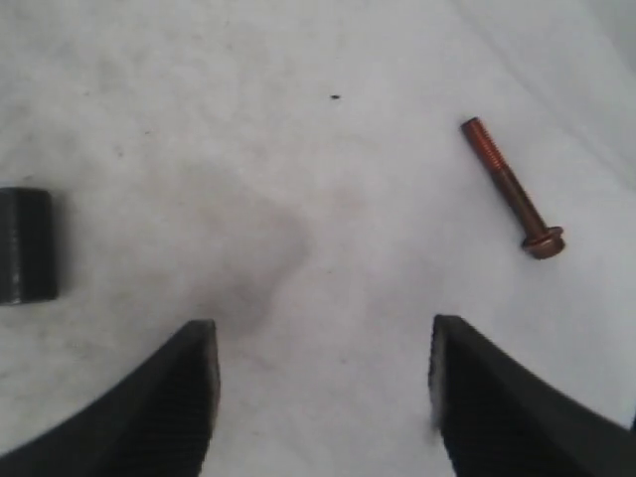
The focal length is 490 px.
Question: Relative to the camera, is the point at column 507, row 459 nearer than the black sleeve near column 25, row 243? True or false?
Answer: true

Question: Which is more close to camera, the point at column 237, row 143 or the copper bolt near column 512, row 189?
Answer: the point at column 237, row 143

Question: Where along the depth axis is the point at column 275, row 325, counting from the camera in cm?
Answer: 18.1 cm

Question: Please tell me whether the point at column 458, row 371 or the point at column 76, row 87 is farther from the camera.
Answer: the point at column 76, row 87

